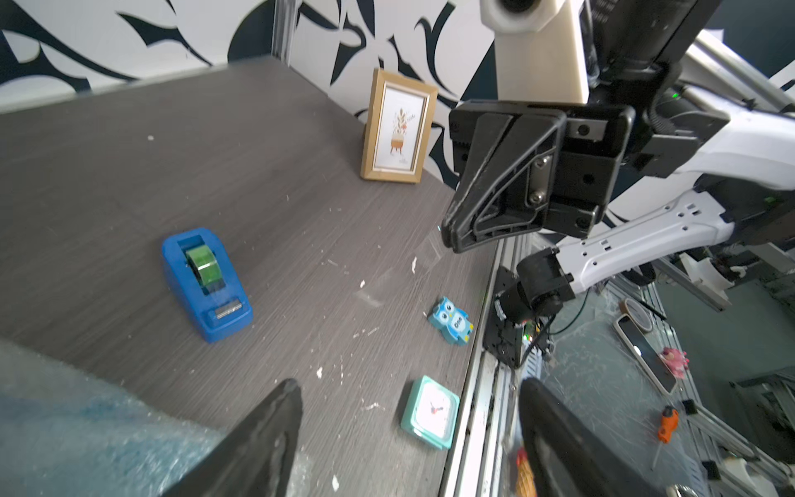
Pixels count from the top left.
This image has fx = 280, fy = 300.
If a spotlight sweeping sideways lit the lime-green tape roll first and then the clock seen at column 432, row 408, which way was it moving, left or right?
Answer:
right
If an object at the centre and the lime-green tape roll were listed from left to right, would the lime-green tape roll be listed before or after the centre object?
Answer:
before
